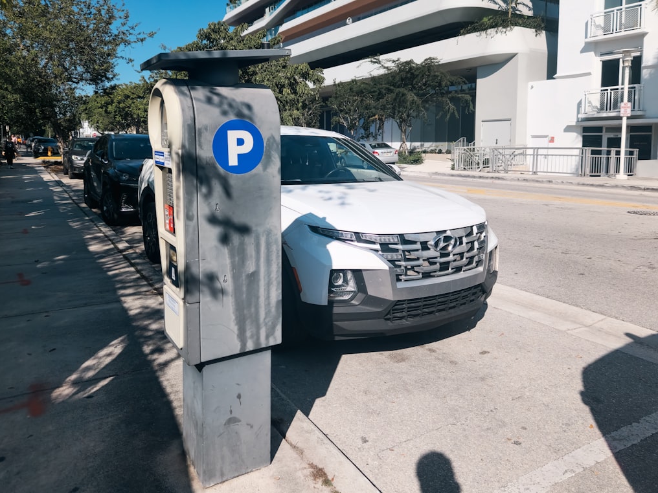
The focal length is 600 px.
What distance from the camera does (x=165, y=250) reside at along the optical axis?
3198mm

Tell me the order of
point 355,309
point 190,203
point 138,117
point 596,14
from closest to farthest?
point 190,203 → point 355,309 → point 596,14 → point 138,117

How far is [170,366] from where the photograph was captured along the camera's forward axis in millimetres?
4670

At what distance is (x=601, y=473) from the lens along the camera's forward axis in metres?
3.27

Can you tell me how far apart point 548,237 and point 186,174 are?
8.69 metres

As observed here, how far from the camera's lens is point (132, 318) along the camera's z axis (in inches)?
228

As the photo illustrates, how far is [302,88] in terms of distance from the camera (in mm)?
38639

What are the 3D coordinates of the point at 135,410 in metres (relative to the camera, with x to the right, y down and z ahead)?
(-1.27, 1.08, 3.96)

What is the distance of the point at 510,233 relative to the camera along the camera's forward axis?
35.0 ft

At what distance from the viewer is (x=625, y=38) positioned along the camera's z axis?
28.3 m

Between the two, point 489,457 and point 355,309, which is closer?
point 489,457

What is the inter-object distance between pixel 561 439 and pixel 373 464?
1.19m

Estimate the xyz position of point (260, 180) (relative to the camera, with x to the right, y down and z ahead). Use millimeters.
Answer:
(-342, -332, 3020)

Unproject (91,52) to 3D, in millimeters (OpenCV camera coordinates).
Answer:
(-12307, -10058, 31344)

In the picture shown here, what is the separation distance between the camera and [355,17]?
2140 inches

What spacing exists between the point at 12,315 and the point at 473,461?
4727 mm

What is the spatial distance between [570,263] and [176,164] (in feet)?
22.4

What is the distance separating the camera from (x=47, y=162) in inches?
1582

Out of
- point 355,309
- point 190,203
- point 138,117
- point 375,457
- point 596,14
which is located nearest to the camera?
point 190,203

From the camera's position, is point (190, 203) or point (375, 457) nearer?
point (190, 203)

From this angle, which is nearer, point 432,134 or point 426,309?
point 426,309

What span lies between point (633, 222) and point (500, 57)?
92.7 ft

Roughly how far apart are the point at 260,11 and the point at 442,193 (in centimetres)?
7440
